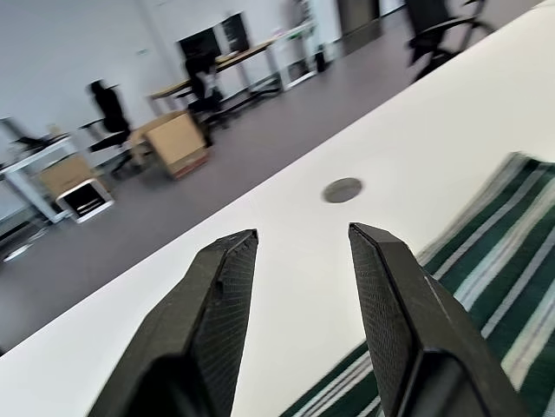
Could you check which is nearer to the camera, the point at (401, 306) or the point at (514, 306)? Return JSON. -> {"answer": "point at (401, 306)"}
Which is farther out, the point at (284, 184) or the point at (510, 372)? Return JSON. -> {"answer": "point at (284, 184)"}
quick q: the point at (143, 273) farther from cam than the point at (439, 231)? Return JSON. -> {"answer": true}
is the point at (531, 281) further away than 11 centimeters from cam
Return JSON. -> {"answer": true}
Find the distance between the point at (510, 372) and the point at (401, 306). (in cm) Return JSON. -> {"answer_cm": 15.0}
